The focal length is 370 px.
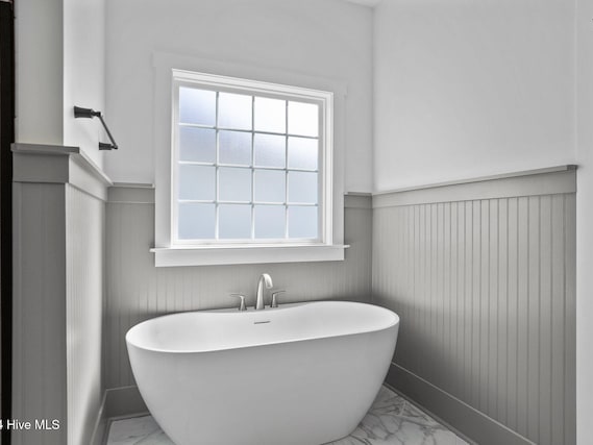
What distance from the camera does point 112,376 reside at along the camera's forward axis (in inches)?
84.5

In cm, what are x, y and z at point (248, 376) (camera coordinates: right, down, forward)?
(-21, 66, 161)

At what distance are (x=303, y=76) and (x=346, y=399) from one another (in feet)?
6.69

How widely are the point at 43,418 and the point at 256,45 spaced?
228 centimetres

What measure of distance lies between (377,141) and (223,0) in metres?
1.39

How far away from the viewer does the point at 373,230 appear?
281 cm

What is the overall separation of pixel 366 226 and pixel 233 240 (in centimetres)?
99

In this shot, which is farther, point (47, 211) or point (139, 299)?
point (139, 299)

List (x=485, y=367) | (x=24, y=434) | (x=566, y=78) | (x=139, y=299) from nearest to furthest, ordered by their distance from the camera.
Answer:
(x=24, y=434) < (x=566, y=78) < (x=485, y=367) < (x=139, y=299)

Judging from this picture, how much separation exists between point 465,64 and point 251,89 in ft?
4.38

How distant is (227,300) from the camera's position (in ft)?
7.88

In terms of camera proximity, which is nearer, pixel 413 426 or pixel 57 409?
pixel 57 409

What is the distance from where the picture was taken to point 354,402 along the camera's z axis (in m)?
1.85

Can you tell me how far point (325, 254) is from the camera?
264 cm

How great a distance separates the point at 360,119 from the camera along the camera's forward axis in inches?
110

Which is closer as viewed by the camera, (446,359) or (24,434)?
(24,434)

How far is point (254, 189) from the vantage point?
2628 millimetres

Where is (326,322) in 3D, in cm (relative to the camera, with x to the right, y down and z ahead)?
(20, 67, 249)

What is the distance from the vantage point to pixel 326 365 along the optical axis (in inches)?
68.6

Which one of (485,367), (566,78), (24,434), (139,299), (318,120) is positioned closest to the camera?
(24,434)

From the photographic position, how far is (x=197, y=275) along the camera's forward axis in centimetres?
233

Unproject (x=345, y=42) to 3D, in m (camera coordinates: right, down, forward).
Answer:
(0.36, -1.32, 2.75)

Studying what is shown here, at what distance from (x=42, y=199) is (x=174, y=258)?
3.88ft
